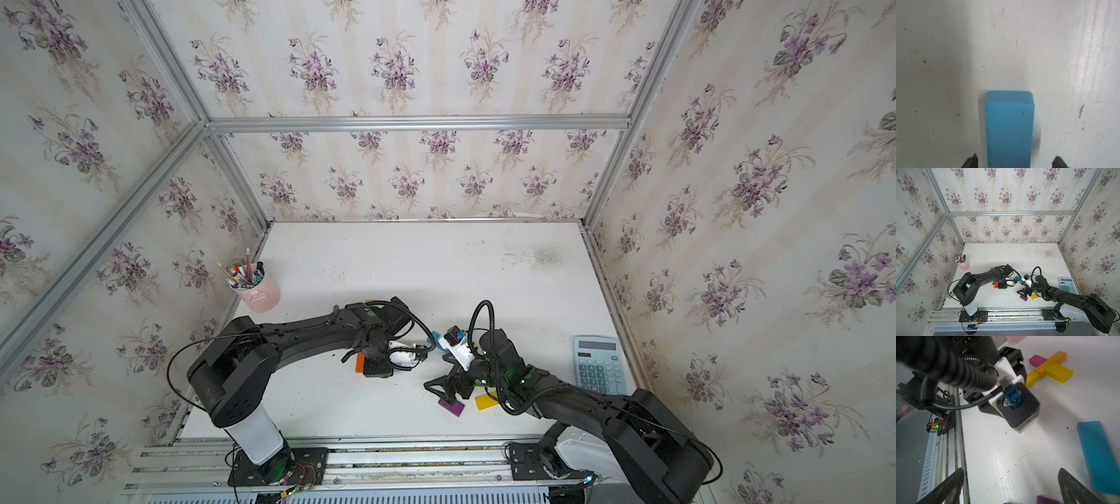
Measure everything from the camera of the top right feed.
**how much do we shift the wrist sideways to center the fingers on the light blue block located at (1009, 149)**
Left: 0.4 centimeters.

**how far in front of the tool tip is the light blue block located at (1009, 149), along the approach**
0.6 centimeters.

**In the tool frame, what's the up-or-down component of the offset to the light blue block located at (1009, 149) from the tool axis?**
Up: 0.5 centimeters.

